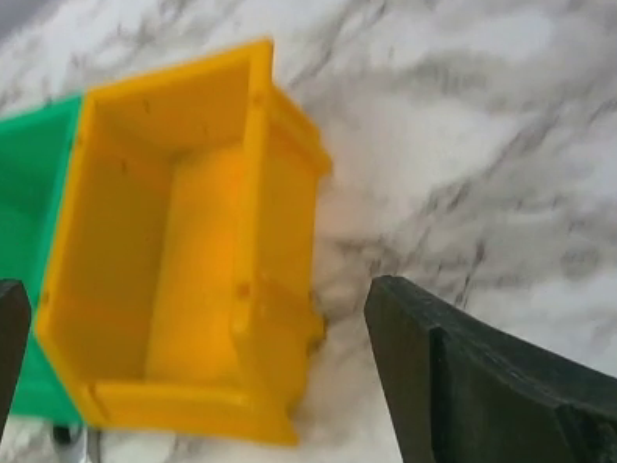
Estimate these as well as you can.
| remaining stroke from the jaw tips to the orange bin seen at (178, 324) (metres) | 0.096 |
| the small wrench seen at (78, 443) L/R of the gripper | left |
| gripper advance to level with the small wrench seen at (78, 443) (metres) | 0.044 |
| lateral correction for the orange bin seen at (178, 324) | left |
